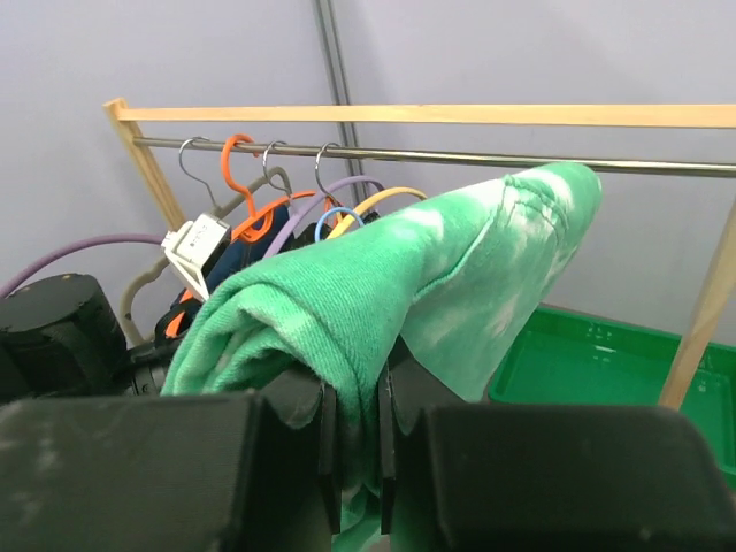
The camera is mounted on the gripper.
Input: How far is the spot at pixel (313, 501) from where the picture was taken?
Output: 6.5 cm.
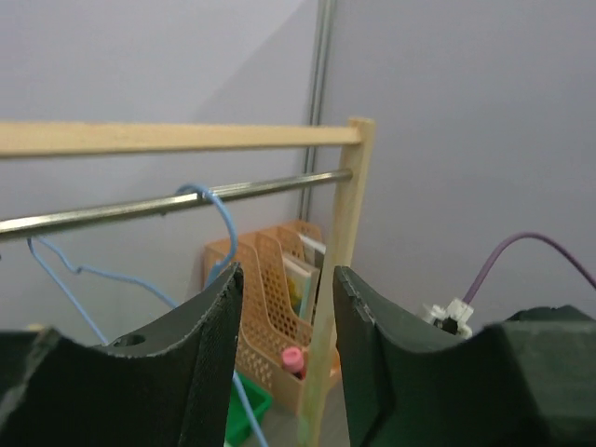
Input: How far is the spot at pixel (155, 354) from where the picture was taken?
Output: 6.0 cm.
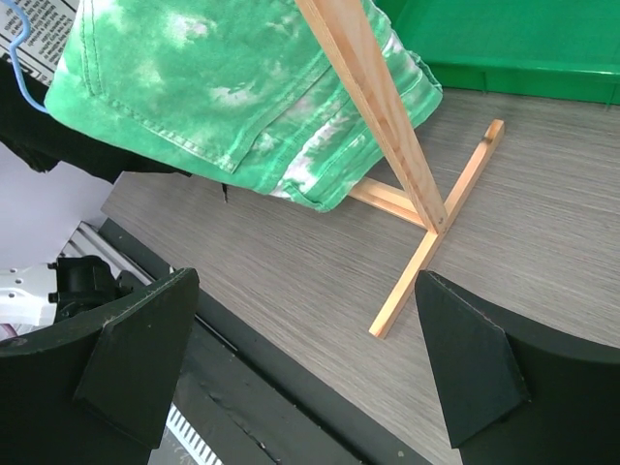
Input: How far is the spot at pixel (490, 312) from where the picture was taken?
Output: 9.8 cm.
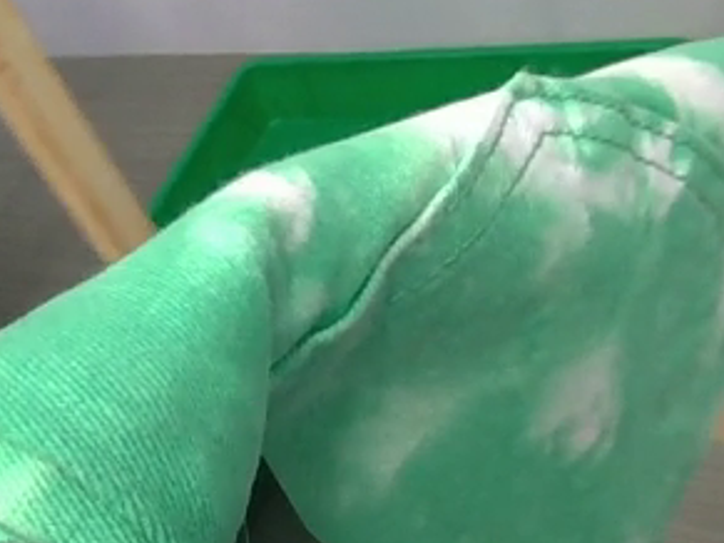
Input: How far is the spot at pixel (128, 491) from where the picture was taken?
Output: 8.6 cm.
